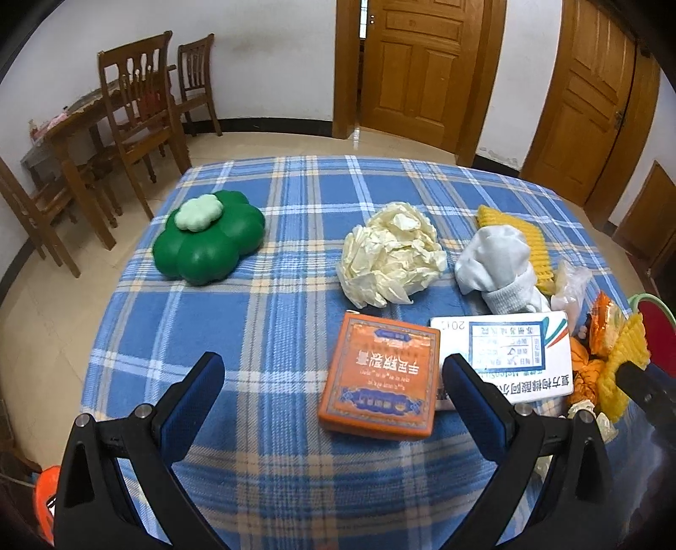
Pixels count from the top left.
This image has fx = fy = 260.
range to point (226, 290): 17.1 centimetres
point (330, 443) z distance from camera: 11.5 centimetres
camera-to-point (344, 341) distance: 10.3 centimetres
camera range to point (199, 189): 25.4 centimetres
